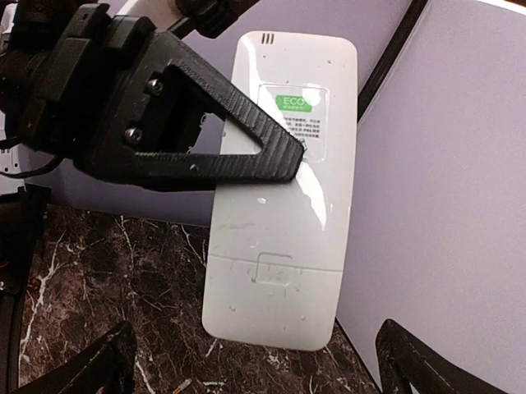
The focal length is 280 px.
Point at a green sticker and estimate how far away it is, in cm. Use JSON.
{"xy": [288, 103], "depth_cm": 10.7}
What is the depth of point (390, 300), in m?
0.593
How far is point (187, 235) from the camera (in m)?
0.699
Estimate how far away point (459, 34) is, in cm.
50.6
